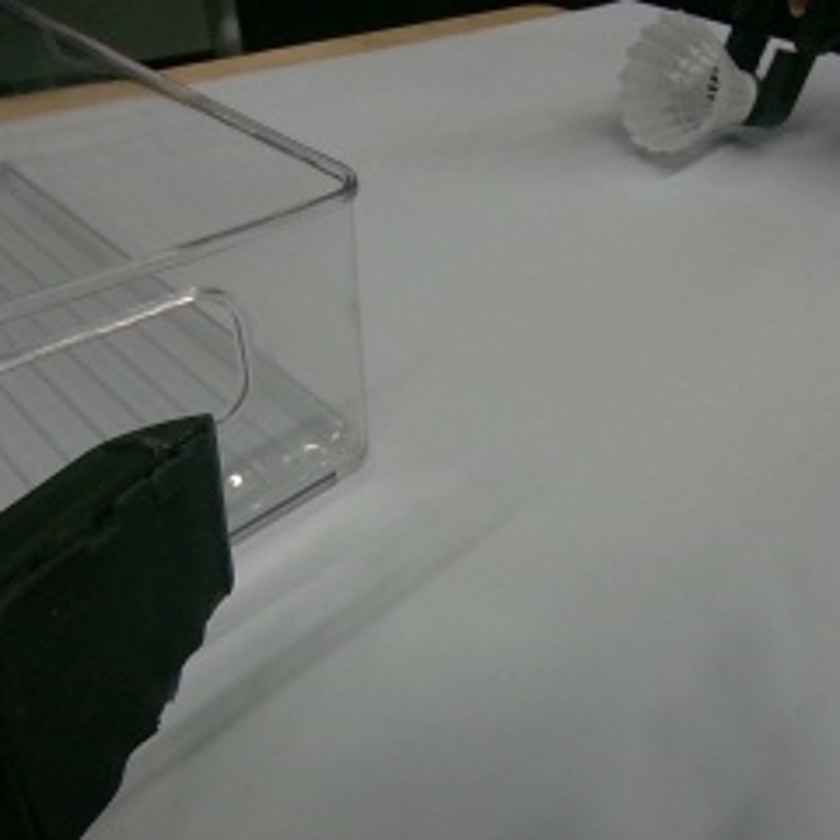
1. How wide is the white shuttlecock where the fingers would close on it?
2.3 in.
